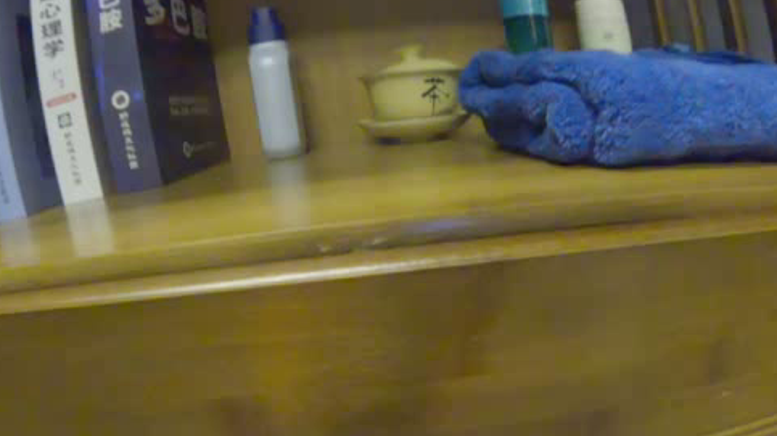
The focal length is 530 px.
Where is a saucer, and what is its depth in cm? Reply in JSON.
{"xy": [409, 127], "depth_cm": 36.0}
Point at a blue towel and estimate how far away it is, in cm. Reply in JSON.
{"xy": [596, 106], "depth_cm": 17.1}
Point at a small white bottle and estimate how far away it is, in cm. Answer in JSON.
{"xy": [280, 131], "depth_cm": 37.6}
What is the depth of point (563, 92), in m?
0.183
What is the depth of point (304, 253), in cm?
14.6
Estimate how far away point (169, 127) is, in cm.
34.4
